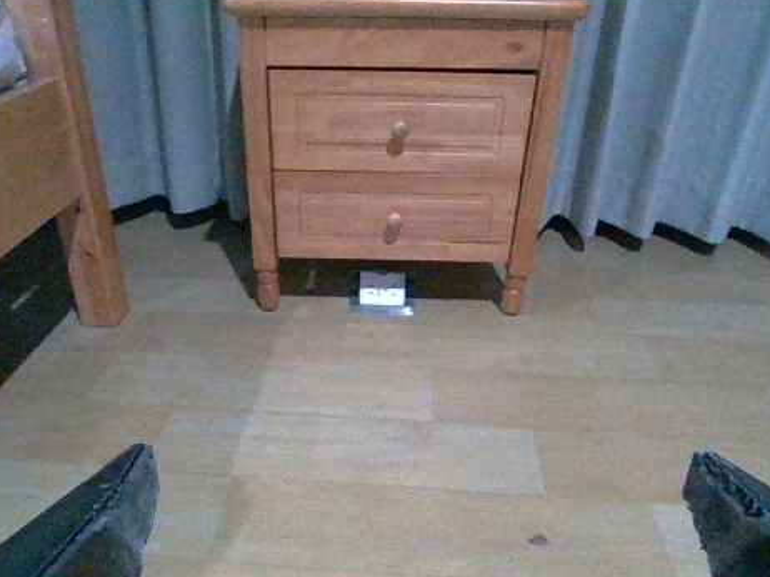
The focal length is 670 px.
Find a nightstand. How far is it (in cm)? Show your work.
Position in the image: (402, 104)
Opposite edges: (246, 140), (552, 146)
Span in pixels = sqrt((552 - 246)**2 + (146 - 140)**2) = 306 px
Physical span ~ 43.2 cm
Depth = focal length * physical span / span in pixels = 670 * 43.2 / 306 = 94.6 cm
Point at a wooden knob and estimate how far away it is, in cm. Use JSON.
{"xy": [395, 220], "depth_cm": 99.2}
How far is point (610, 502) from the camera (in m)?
0.781
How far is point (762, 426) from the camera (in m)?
0.906
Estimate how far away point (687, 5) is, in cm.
106.1
